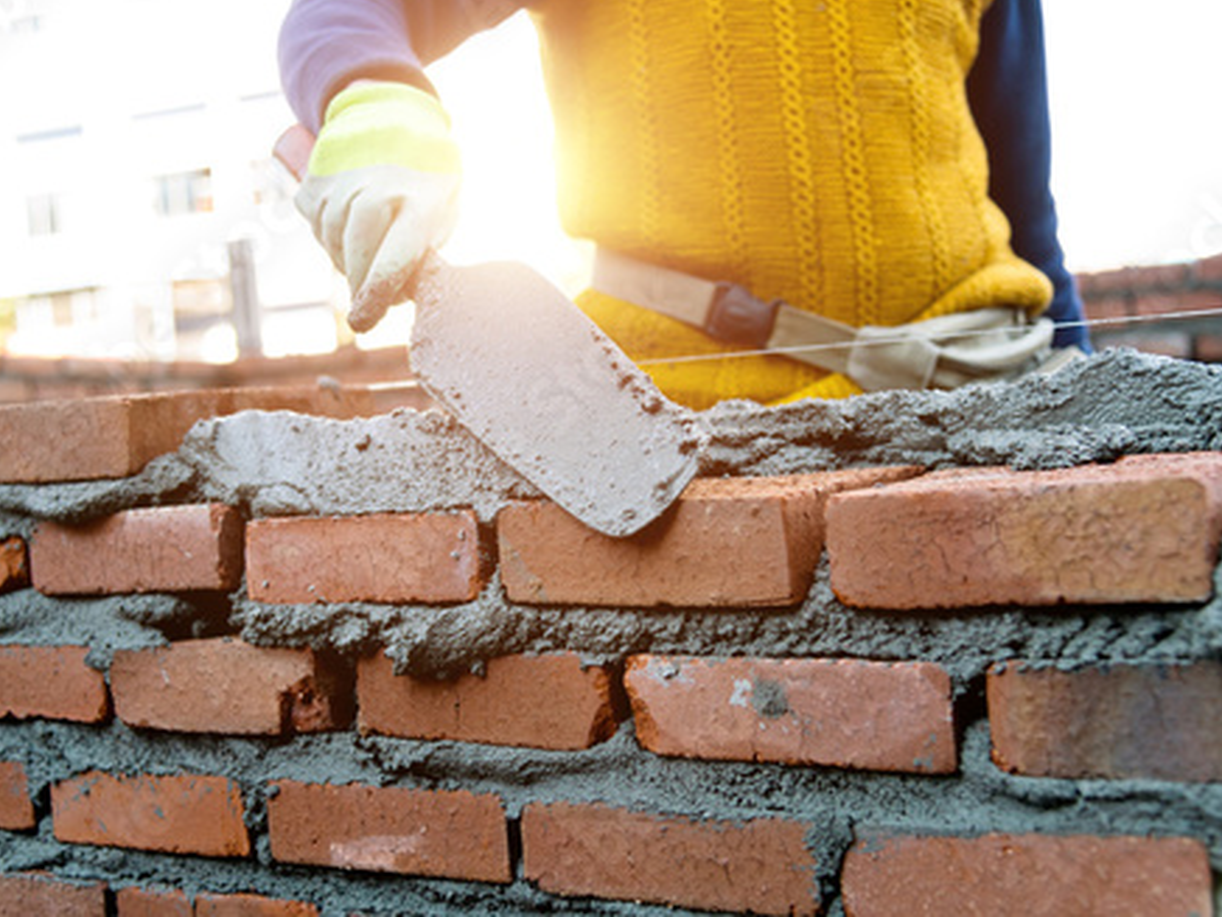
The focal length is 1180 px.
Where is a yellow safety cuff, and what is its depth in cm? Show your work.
Location: (385, 130)
Edges: (318, 136), (447, 130)
Size in pixels = sqrt((447 - 318)**2 + (136 - 130)**2) = 129 px
True size ~ 9.3 cm
Distance = focal length * true size / size in pixels = 1180 * 9.3 / 129 = 85.1 cm
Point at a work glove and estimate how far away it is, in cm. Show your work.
Location: (382, 192)
Edges: (368, 329), (390, 82)
Size in pixels = sqrt((390 - 368)**2 + (329 - 82)**2) = 248 px
True size ~ 17.5 cm
Distance = focal length * true size / size in pixels = 1180 * 17.5 / 248 = 83.3 cm
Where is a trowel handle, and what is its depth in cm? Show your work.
Location: (298, 169)
Edges: (281, 136), (435, 270)
Size in pixels = sqrt((435 - 281)**2 + (270 - 136)**2) = 204 px
True size ~ 16.0 cm
Distance = focal length * true size / size in pixels = 1180 * 16.0 / 204 = 92.5 cm
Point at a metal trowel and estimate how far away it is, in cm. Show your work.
Location: (545, 385)
Edges: (276, 150), (668, 503)
Size in pixels = sqrt((668 - 276)**2 + (503 - 150)**2) = 528 px
True size ~ 32.6 cm
Distance = focal length * true size / size in pixels = 1180 * 32.6 / 528 = 72.9 cm
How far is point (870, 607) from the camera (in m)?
0.67
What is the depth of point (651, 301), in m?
1.03
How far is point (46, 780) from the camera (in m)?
0.89
